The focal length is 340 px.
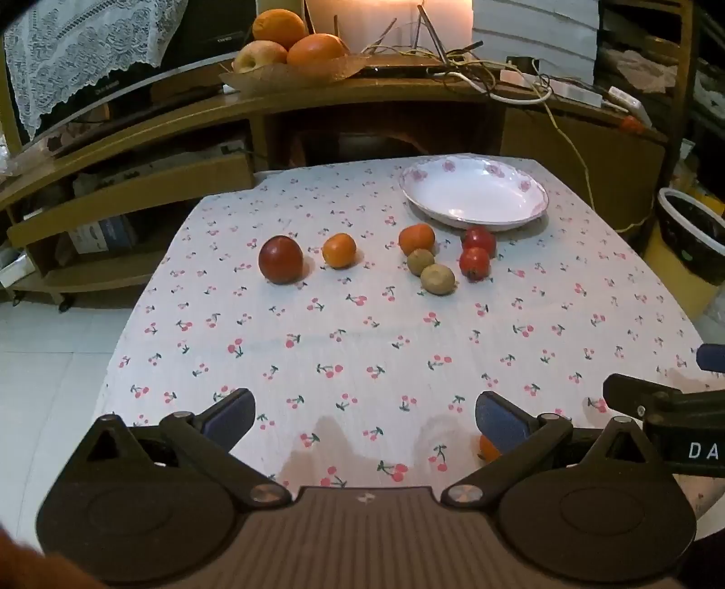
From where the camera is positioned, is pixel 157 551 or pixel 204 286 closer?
pixel 157 551

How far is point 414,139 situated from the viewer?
1.695 ft

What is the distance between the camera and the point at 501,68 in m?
0.62

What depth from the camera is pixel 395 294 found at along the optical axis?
0.961 feet

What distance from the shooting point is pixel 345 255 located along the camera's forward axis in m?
0.31

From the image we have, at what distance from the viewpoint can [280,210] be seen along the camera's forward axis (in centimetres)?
40.5

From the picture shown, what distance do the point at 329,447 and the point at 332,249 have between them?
179 millimetres

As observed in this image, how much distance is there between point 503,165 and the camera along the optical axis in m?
0.41

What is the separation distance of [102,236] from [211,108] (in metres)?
0.47

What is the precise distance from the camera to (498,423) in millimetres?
110

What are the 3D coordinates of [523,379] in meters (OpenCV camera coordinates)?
(0.115, 0.048, 0.222)

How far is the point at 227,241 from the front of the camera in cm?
36.3

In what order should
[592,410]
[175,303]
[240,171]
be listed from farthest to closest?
[240,171] → [175,303] → [592,410]

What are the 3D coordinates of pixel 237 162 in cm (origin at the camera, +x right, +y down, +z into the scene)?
(-18.8, -22.2, 43.6)

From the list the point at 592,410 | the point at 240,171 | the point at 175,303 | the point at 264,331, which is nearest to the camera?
the point at 592,410

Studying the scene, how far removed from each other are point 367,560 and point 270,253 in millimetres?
276

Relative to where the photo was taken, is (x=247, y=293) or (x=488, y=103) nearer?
(x=247, y=293)

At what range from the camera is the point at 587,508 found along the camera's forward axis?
0.05 metres

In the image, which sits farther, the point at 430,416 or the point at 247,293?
the point at 247,293

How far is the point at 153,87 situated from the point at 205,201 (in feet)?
1.68

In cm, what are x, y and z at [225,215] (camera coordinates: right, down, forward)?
(-18.5, -13.0, 40.8)

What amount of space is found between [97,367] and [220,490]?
744 millimetres

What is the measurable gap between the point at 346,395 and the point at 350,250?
143 millimetres
